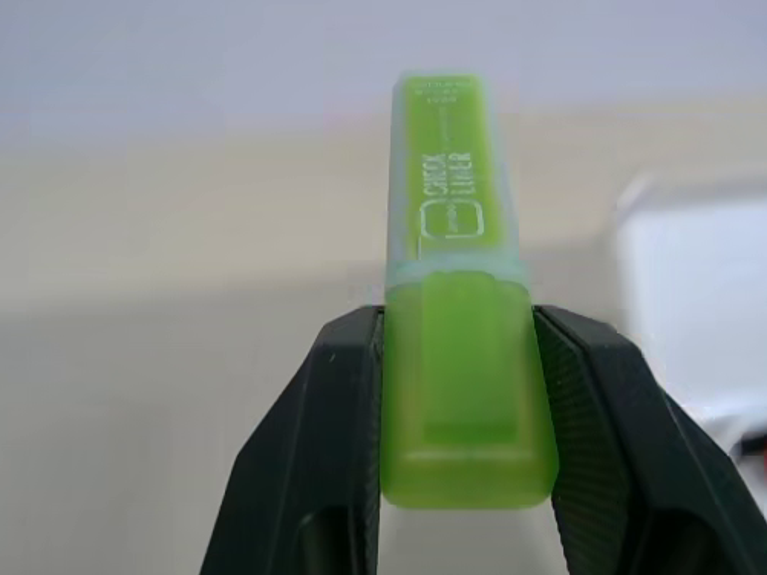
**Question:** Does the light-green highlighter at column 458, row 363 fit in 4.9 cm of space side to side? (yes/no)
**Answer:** Yes

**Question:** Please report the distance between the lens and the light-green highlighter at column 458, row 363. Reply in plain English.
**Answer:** The distance between the lens and the light-green highlighter at column 458, row 363 is 8.9 cm.

